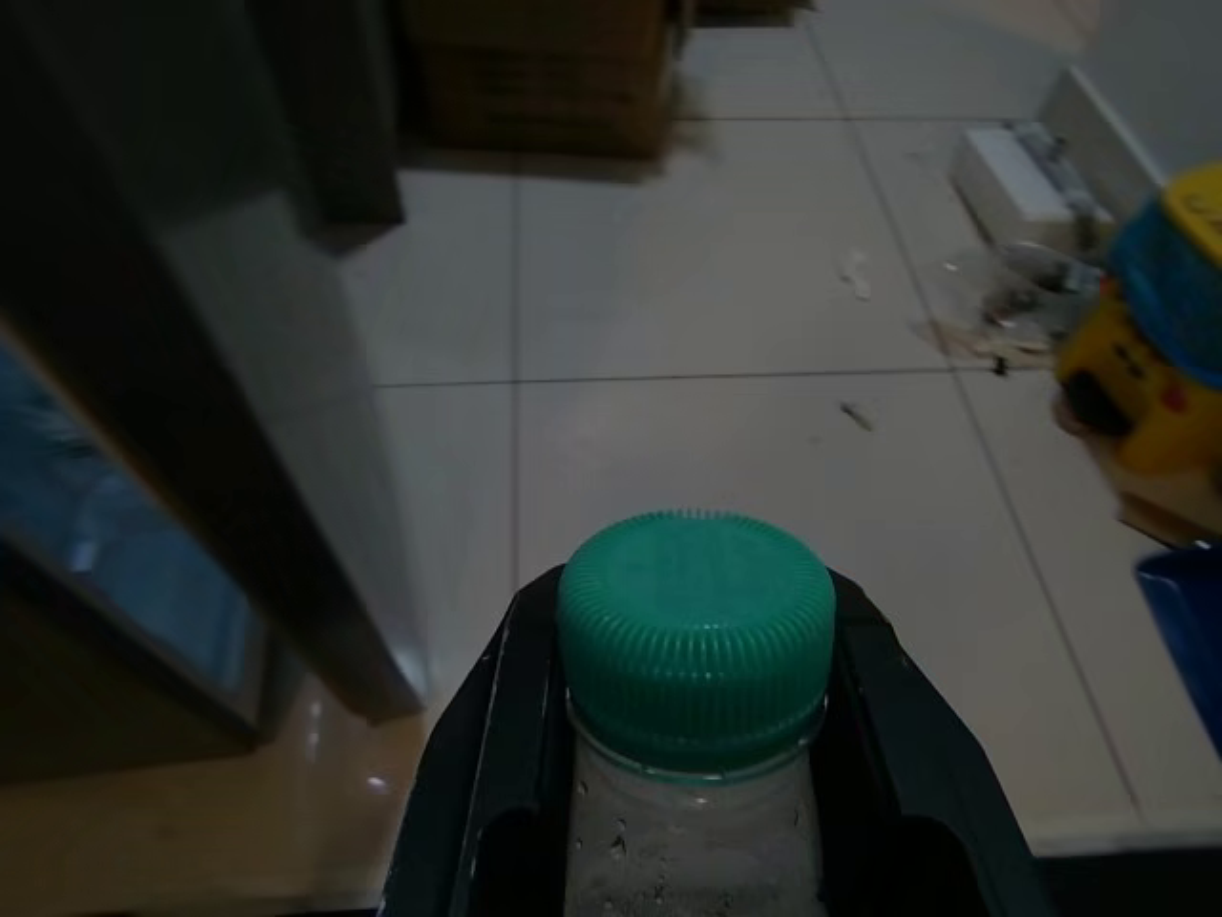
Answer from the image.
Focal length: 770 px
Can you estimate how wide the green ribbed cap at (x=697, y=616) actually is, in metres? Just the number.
0.025
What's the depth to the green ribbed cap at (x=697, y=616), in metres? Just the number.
0.066
